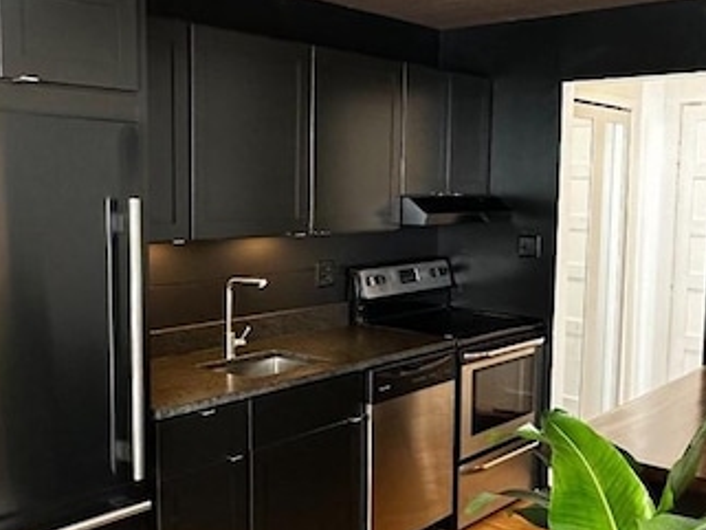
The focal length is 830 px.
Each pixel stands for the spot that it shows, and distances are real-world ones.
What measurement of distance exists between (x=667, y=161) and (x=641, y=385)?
1396 mm

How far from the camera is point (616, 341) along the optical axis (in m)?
4.98

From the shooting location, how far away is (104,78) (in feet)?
7.69

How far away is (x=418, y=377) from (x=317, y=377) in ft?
2.02

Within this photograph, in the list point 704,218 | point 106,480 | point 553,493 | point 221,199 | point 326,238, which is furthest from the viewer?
point 704,218

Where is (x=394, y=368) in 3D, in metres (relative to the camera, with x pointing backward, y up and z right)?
(-3.46, -0.43, 0.17)

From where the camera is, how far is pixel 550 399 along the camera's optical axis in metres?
4.48

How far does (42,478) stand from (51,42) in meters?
1.20

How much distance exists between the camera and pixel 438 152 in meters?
4.18

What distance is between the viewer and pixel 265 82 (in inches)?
127

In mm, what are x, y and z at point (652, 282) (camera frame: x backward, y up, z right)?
(-5127, -108, 1818)

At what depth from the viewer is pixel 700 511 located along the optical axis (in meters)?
2.07

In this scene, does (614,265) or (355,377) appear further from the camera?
(614,265)

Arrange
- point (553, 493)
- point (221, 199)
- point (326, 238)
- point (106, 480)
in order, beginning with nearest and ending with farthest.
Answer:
point (553, 493)
point (106, 480)
point (221, 199)
point (326, 238)

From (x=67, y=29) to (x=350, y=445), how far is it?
1.91 m

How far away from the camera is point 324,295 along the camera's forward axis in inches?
159

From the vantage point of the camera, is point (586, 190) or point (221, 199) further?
point (586, 190)

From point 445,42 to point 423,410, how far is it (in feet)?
7.04

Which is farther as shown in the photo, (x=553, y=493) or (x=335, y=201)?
(x=335, y=201)

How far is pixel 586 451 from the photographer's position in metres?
1.61

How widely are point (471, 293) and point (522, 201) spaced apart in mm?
605

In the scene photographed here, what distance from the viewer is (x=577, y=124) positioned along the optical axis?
445cm

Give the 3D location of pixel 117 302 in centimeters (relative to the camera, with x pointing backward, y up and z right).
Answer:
(-239, -11, -69)
